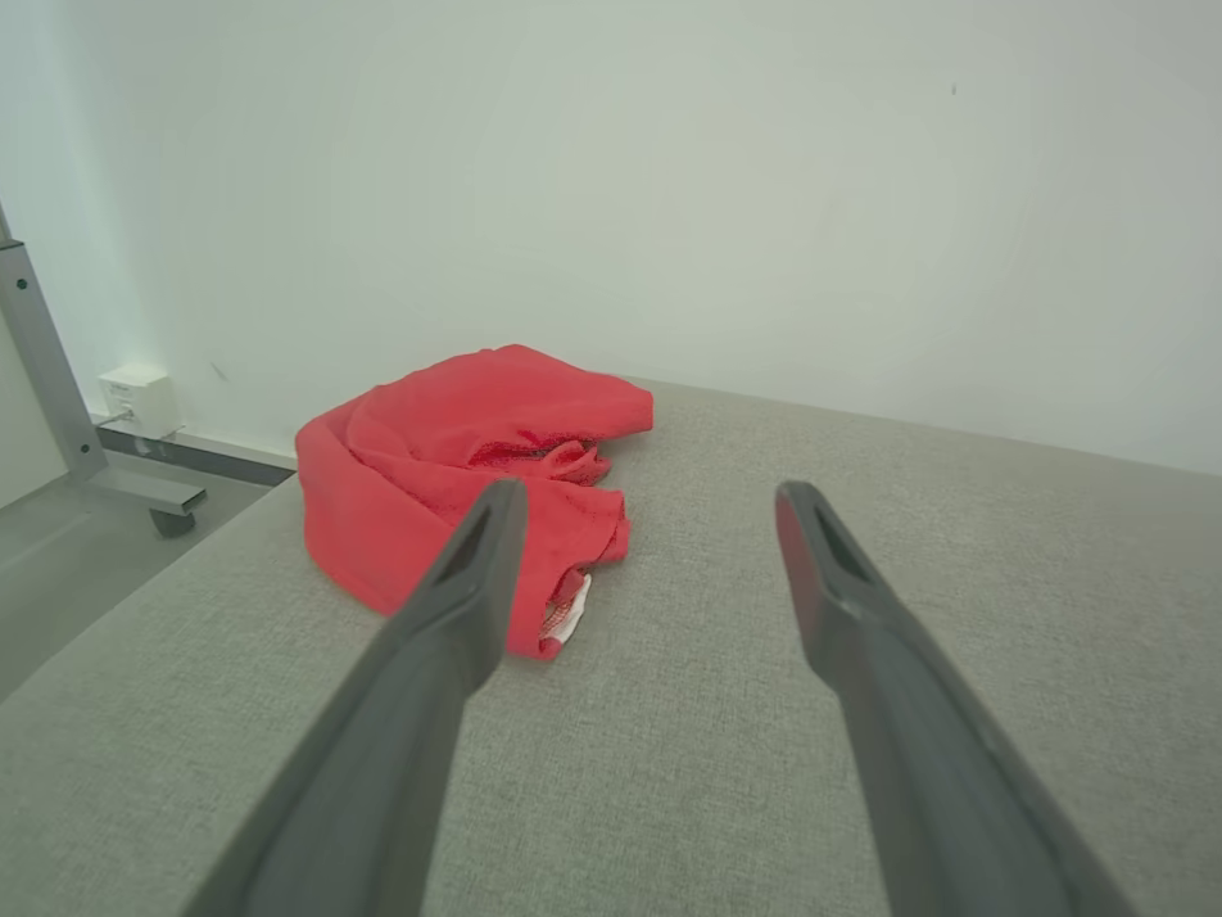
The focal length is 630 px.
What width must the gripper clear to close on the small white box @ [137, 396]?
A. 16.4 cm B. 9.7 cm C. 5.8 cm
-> B.
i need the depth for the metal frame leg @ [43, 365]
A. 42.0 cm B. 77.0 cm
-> B.
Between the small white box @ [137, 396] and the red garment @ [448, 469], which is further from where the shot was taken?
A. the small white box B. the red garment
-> A.
